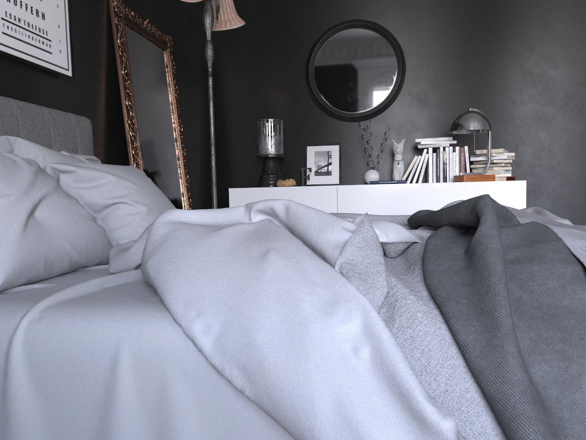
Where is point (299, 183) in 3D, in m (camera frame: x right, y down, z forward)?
(0.06, -0.45, 4.89)

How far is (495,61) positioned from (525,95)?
0.41 metres

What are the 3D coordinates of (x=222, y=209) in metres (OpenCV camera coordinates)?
(-0.20, -0.06, 1.47)

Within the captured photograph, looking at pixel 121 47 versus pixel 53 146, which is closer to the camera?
pixel 53 146

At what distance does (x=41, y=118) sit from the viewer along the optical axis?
2.49m

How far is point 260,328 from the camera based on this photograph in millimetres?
1018

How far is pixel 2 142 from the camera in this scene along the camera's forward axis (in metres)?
2.11

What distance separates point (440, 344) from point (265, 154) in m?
3.83

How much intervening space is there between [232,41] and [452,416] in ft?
15.2

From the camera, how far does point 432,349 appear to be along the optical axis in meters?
0.94

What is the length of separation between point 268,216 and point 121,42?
103 inches

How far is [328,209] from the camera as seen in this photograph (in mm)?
4213

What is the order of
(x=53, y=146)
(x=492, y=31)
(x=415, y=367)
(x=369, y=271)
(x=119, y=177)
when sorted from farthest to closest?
(x=492, y=31)
(x=53, y=146)
(x=119, y=177)
(x=369, y=271)
(x=415, y=367)

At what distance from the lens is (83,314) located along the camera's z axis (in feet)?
3.80

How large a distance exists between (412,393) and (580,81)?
454cm

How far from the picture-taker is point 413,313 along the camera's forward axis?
100 centimetres

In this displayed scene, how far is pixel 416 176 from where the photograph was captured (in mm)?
4371

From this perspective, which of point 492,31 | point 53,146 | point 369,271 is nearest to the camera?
point 369,271

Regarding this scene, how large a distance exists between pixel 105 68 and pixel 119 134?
0.45 metres

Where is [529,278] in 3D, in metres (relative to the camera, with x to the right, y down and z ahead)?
(0.47, 0.10, 1.02)

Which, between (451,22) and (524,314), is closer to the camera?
(524,314)

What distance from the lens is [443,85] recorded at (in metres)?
4.61
